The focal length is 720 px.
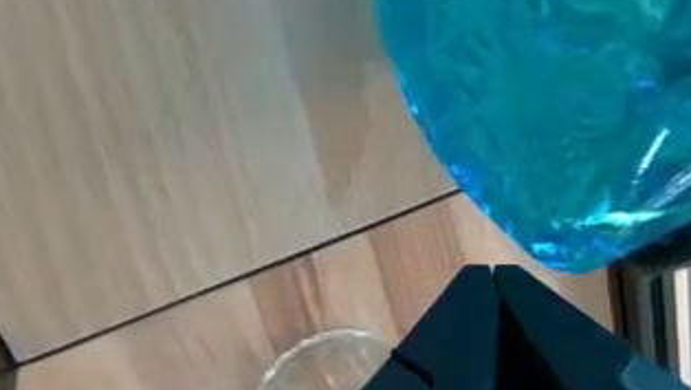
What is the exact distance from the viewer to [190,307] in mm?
246

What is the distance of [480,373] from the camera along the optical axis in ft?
0.229

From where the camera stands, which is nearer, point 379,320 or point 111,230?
point 111,230

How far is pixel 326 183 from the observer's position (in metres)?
0.197

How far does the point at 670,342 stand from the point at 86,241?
0.826 feet

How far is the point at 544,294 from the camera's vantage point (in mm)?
91

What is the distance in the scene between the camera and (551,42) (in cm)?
10.6

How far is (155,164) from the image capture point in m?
0.180

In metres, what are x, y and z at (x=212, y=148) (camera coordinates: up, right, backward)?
(0.012, -0.032, -0.184)

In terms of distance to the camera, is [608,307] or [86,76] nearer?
[86,76]

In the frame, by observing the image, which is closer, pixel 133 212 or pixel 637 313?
pixel 133 212

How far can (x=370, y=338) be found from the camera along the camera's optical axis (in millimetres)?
273

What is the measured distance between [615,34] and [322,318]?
0.183 metres

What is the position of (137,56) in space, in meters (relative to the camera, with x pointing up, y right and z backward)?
(0.032, -0.047, -0.171)

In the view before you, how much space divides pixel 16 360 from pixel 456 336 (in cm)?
14.4

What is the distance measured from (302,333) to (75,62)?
133 mm

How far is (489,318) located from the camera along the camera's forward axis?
8.3cm

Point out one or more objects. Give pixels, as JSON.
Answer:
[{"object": "blue vase", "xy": [681, 38]}, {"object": "clear vase", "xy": [320, 382]}]
